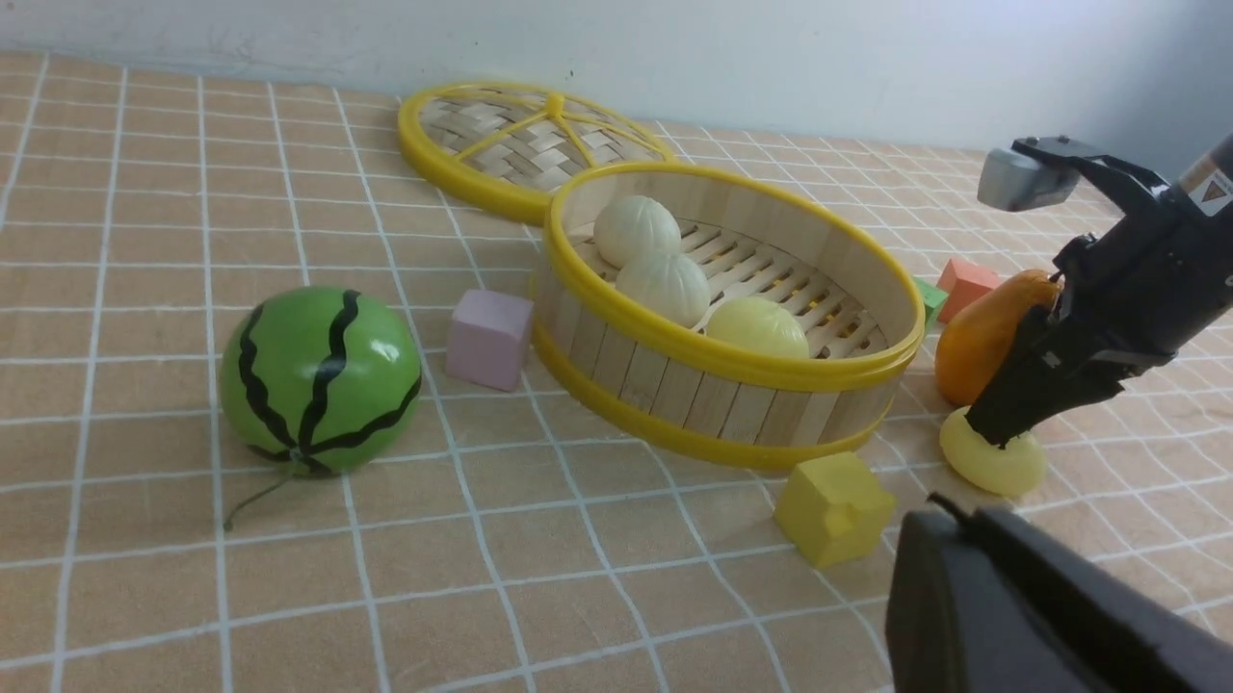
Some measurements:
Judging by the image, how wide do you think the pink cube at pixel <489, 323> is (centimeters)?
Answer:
3.9 centimetres.
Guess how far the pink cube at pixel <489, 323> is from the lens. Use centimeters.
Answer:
42.2 centimetres.
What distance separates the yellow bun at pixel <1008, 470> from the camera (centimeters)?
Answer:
45.0 centimetres.
